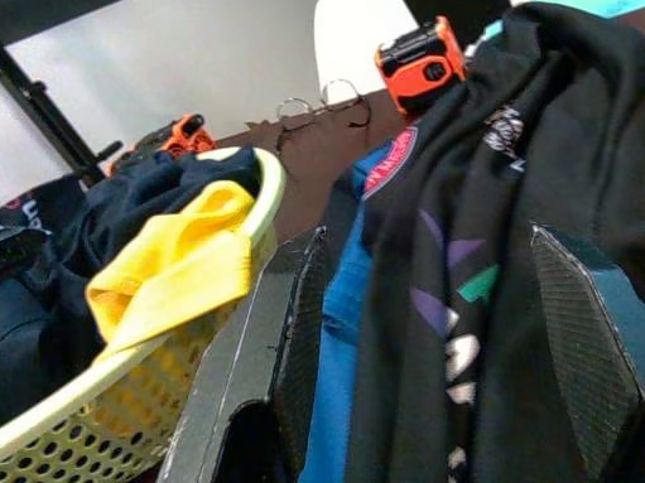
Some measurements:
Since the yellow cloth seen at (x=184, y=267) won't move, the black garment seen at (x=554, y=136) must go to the left in the image to meet it.
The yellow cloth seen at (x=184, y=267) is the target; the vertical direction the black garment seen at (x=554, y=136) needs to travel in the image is down.
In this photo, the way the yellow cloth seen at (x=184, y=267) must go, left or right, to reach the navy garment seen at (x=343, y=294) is right.
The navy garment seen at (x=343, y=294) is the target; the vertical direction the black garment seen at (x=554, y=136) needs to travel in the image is down.
